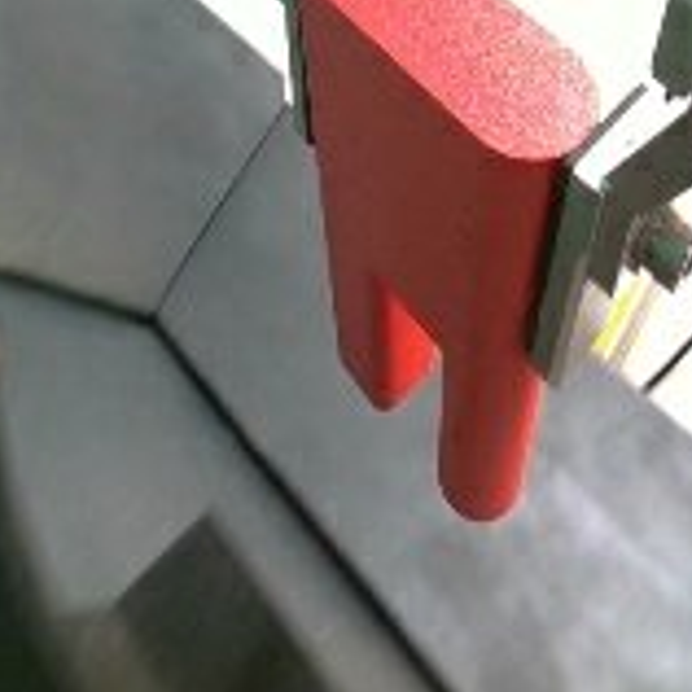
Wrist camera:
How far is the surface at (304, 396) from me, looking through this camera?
42.4 centimetres.
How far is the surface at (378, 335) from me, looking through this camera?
17.3 centimetres.
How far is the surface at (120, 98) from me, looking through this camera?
46.6 centimetres.
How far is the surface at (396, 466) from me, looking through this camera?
39.2 centimetres.
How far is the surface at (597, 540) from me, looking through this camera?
35.9 centimetres.
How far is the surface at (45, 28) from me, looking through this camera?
42.5 centimetres.
